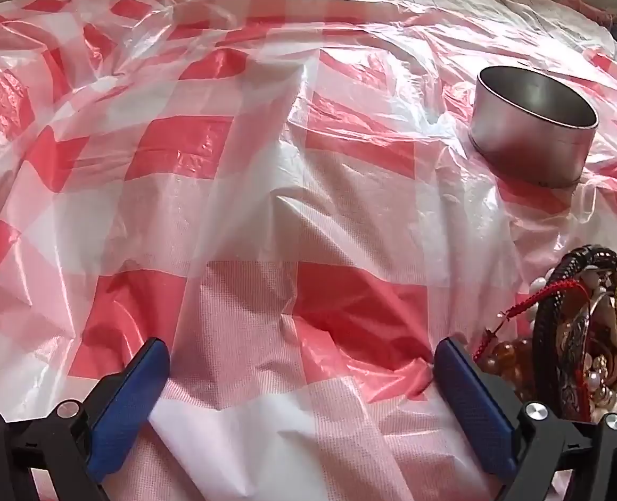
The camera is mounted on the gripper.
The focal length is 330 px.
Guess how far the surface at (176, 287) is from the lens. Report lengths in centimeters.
12.5 centimetres
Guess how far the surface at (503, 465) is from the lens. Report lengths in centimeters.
5.8 centimetres
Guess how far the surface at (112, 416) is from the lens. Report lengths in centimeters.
6.8 centimetres
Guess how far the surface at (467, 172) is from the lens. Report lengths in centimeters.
15.5 centimetres
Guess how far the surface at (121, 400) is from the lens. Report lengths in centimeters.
7.4 centimetres
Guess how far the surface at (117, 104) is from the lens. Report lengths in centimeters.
21.1 centimetres
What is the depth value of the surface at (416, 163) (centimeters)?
15.3 centimetres
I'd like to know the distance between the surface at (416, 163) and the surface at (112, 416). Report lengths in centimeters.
16.1 centimetres
